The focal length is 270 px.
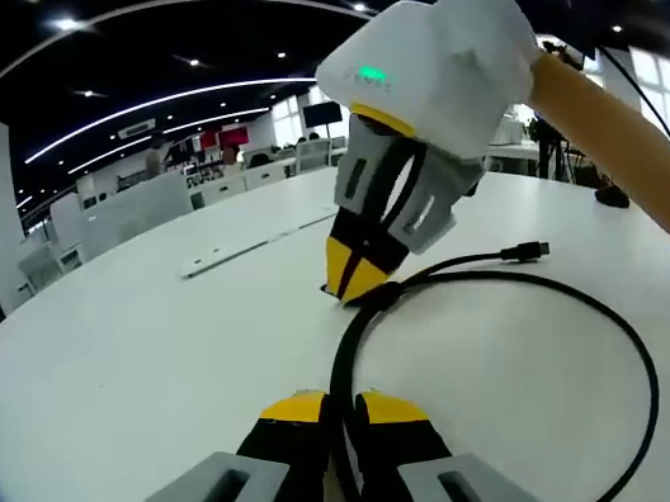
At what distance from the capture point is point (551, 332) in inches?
4.91

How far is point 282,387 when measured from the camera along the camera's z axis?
13.6cm

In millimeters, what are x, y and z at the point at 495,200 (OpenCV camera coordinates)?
(268, -87, 387)

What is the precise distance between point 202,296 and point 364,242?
18.4 centimetres

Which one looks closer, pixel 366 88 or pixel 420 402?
pixel 366 88

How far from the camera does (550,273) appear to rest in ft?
0.595

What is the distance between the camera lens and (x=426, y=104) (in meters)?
0.071

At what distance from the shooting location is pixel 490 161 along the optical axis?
1803mm

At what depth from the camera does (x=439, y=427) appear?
96 mm

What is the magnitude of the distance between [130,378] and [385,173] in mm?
239

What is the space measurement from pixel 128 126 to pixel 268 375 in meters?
6.609

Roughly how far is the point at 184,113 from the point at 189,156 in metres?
1.956

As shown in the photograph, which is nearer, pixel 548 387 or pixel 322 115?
pixel 548 387

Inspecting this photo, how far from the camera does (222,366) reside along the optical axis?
0.511 ft

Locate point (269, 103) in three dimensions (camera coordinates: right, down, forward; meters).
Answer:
(-1.591, -3.625, 5.714)

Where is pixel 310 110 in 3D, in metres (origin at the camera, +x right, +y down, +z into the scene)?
(-0.379, -2.147, 3.698)

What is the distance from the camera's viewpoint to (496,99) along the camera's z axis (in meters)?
0.073

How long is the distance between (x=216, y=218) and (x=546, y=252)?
2.110 ft

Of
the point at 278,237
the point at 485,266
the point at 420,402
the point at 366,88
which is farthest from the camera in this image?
the point at 278,237

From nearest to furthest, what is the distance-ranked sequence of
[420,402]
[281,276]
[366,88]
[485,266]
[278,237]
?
[366,88] → [420,402] → [485,266] → [281,276] → [278,237]

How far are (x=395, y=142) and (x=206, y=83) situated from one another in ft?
17.835

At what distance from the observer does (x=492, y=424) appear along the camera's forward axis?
3.47 inches

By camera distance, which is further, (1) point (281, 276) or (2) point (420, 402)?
(1) point (281, 276)
